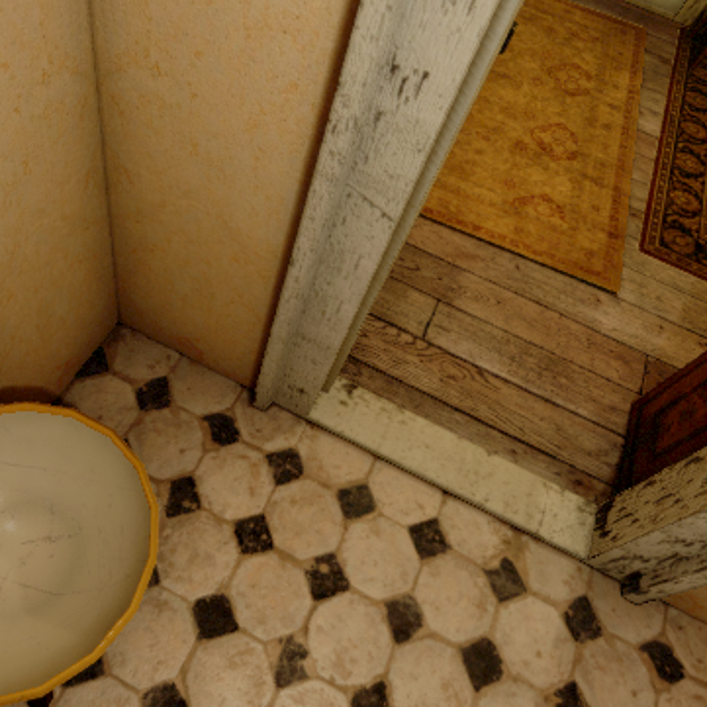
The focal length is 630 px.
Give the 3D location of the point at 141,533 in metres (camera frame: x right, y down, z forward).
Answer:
(-0.53, 0.45, 1.51)

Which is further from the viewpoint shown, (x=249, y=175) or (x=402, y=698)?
(x=402, y=698)

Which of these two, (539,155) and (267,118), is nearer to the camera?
(267,118)

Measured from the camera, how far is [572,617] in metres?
2.26

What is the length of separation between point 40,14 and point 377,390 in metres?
1.73

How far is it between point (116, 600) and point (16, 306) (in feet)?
2.69

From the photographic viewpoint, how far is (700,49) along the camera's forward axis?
4.67 meters

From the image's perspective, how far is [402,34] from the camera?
3.77 feet

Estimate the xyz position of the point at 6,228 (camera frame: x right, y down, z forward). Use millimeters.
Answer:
(-843, -304, 1412)

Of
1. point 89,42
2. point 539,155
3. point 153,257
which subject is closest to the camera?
point 89,42

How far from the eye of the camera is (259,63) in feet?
4.27

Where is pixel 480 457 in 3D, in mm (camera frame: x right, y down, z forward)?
(458, 388, 2455)

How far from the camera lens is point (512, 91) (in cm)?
385

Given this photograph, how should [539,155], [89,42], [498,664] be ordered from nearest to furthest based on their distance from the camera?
[89,42], [498,664], [539,155]

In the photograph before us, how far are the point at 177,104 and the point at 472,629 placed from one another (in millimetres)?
1836

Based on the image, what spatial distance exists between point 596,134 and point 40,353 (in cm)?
331

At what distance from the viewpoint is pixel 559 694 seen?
2.11m

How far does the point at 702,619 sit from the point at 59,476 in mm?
2206

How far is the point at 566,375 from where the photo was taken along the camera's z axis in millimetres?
2818

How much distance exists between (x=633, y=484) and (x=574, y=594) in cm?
48

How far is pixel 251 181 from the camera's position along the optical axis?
1562 millimetres

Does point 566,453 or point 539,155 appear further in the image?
point 539,155

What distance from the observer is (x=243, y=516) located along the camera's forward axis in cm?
212
